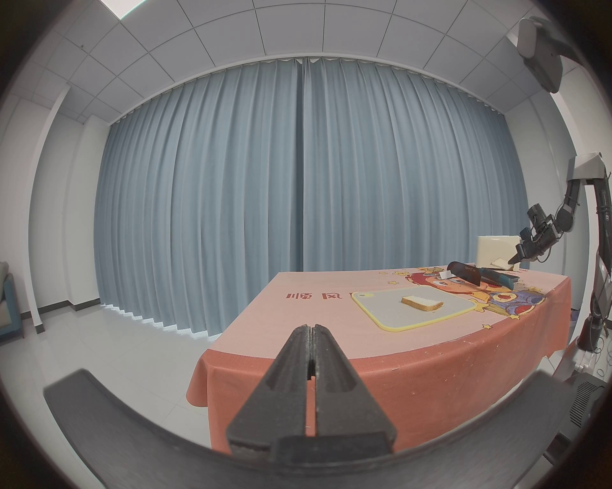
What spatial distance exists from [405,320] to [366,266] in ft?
3.38

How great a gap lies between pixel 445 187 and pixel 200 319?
101.67 inches

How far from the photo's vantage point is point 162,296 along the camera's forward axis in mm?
1301

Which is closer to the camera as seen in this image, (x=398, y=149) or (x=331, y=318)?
(x=331, y=318)

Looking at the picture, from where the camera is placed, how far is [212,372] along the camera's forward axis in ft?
0.51

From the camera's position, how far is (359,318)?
288 millimetres

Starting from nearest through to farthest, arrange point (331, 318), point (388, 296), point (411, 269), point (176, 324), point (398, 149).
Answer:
point (331, 318), point (388, 296), point (411, 269), point (398, 149), point (176, 324)

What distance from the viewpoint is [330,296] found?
421mm

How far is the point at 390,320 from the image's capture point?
0.859ft

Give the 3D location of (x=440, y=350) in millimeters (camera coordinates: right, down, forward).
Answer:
(181, 142, 159)

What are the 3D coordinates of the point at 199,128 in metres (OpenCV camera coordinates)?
(-1.034, -1.128, 1.238)

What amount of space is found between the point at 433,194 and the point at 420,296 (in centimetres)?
132.7

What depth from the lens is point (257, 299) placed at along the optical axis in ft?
1.32

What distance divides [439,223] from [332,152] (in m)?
1.10

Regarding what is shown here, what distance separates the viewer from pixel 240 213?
4.099 ft

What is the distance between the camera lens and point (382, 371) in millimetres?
152

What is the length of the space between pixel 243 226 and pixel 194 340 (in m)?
1.16

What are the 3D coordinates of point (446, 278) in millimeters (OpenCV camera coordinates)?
(507, 122, 484)

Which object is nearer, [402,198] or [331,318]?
[331,318]

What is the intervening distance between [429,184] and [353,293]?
1.41 metres

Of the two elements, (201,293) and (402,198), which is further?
(201,293)

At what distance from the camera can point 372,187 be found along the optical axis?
121.8cm

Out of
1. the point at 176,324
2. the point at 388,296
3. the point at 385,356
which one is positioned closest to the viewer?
the point at 385,356
